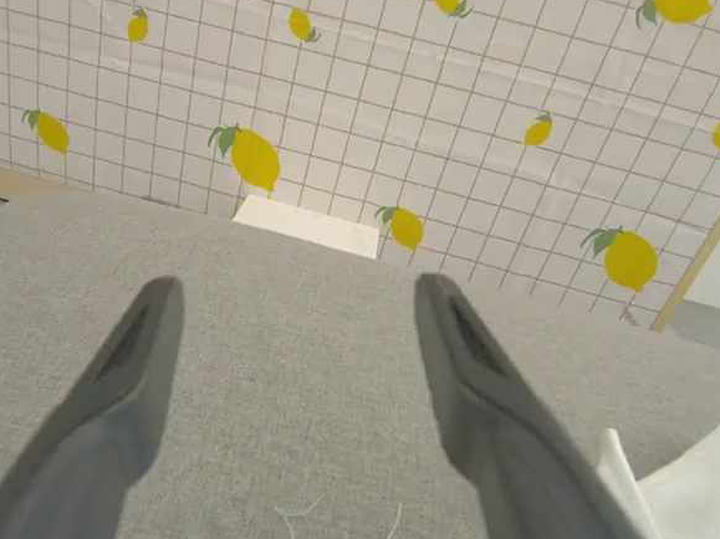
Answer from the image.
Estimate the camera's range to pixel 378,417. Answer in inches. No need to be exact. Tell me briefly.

12 in, roughly.

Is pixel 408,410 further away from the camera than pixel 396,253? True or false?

false

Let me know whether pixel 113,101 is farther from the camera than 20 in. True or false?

true

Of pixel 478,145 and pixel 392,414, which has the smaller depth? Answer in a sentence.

Pixel 392,414 is closest.

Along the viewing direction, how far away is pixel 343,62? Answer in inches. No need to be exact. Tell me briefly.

Close to 34 in.

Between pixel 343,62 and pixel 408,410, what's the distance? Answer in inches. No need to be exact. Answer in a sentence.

That's roughly 26 in.

